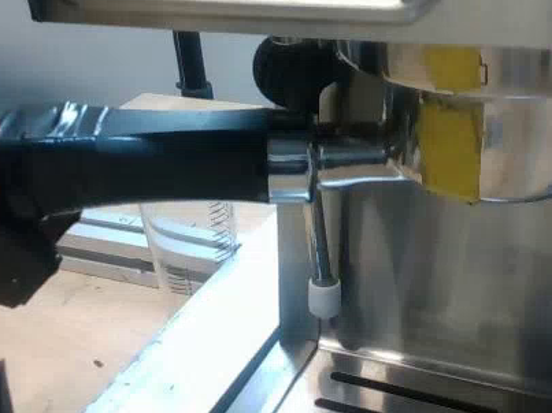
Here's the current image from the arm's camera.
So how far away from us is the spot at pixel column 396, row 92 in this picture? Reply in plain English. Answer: Looking through the camera, the spot at pixel column 396, row 92 is about 21.7 centimetres away.
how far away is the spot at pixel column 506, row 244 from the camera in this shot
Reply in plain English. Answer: The spot at pixel column 506, row 244 sits 29.6 centimetres from the camera.
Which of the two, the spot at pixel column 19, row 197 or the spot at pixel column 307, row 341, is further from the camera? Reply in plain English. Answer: Measured from the camera, the farther of the spot at pixel column 19, row 197 and the spot at pixel column 307, row 341 is the spot at pixel column 307, row 341.
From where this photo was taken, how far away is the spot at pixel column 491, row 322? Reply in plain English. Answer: In this image, the depth of the spot at pixel column 491, row 322 is roughly 31.3 centimetres.
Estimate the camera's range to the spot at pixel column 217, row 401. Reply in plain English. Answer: The spot at pixel column 217, row 401 is at a depth of 33.6 centimetres.
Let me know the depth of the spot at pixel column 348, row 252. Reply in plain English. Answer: In this image, the depth of the spot at pixel column 348, row 252 is roughly 32.7 centimetres.
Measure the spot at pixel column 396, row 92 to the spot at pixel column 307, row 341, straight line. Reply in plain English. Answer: The segment joining the spot at pixel column 396, row 92 and the spot at pixel column 307, row 341 has a length of 16.6 centimetres.
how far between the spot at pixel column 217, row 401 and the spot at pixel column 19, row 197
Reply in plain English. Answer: The spot at pixel column 217, row 401 and the spot at pixel column 19, row 197 are 14.4 centimetres apart.
